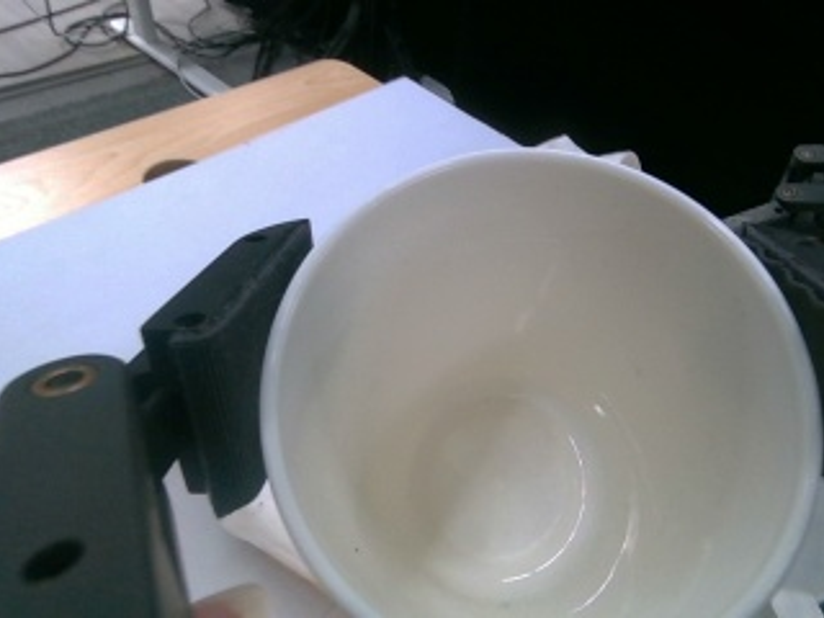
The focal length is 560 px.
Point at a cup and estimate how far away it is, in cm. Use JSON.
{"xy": [544, 397], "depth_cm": 12.3}
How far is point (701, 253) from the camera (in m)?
0.09
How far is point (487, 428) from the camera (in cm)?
12.1
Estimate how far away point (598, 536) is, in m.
0.10
